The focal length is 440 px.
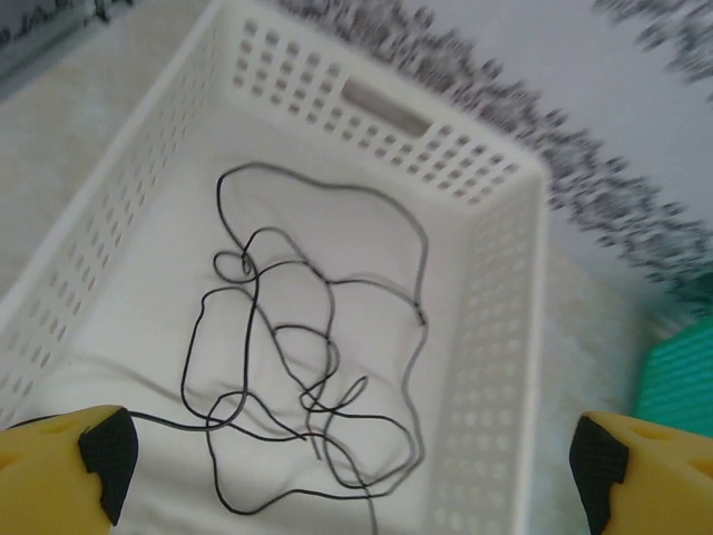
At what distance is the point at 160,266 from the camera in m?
0.274

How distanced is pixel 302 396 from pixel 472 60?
0.259 m

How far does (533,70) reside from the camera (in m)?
0.298

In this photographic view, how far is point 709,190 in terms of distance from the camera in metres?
0.311

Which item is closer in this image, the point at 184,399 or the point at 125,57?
the point at 184,399

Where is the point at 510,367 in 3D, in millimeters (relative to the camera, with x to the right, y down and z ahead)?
(97, 58, 263)

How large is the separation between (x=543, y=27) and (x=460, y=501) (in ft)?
0.967

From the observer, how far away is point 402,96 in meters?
0.300

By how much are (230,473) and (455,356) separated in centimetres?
17.1

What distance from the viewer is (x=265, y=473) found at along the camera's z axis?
0.254 m

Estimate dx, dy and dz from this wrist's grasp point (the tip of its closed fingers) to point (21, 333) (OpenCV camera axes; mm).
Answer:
(-141, -7, 91)

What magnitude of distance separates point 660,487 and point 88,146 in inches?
13.04

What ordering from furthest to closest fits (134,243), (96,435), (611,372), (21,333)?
1. (611,372)
2. (134,243)
3. (21,333)
4. (96,435)

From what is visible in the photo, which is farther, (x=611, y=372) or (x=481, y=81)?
(x=611, y=372)

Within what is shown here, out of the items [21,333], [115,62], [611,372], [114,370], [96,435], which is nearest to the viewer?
[96,435]

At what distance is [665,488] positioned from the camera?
68 millimetres

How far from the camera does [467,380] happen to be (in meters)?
0.295

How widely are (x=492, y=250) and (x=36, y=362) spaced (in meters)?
0.294

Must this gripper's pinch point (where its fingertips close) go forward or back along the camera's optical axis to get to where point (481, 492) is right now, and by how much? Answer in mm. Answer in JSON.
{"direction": "forward", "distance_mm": 148}

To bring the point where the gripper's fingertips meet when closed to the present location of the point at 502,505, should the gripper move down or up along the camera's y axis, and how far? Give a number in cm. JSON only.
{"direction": "down", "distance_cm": 8.7}

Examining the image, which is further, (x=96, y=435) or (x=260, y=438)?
(x=260, y=438)

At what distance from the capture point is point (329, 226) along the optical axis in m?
0.325

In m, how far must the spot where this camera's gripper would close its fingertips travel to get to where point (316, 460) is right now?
0.191

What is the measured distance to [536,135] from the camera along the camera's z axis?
1.096 feet

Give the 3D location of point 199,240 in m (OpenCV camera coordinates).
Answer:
(-0.098, -0.020, 0.289)

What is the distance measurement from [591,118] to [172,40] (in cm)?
31.9

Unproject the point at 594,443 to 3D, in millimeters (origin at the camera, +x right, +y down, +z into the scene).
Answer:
(49, 34, 86)
